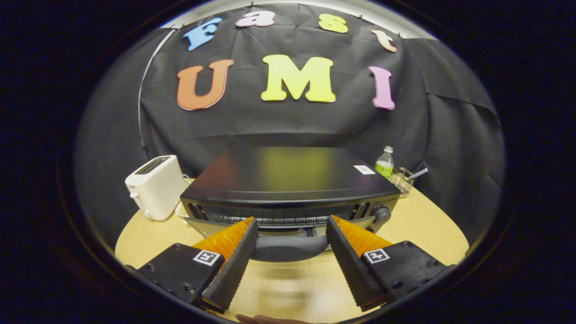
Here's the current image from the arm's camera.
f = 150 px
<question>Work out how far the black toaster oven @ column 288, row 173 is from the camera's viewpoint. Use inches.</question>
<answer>9.0 inches.</answer>
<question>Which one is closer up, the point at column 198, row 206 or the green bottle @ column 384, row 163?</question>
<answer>The point at column 198, row 206.</answer>
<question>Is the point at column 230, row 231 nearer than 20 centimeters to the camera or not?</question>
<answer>Yes.</answer>
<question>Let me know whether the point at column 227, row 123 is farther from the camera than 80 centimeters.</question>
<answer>No.</answer>
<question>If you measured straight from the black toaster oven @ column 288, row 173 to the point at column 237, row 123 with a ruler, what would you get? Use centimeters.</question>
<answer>47.7 centimeters.</answer>
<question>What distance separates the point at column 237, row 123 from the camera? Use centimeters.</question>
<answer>58.0 centimeters.</answer>
